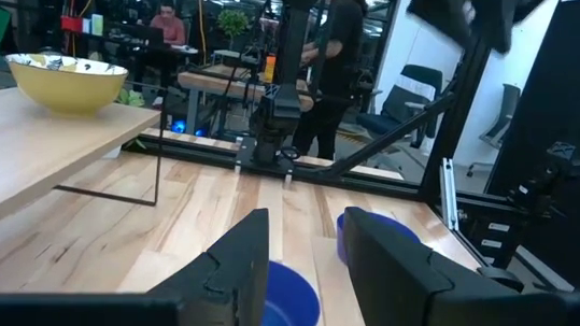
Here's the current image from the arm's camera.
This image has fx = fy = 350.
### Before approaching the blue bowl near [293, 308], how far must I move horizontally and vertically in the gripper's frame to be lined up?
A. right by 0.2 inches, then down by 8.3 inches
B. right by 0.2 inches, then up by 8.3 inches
A. right by 0.2 inches, then down by 8.3 inches

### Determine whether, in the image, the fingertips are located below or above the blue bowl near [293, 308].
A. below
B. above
B. above

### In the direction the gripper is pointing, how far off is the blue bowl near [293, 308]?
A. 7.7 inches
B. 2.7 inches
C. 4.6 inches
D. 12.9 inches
A. 7.7 inches

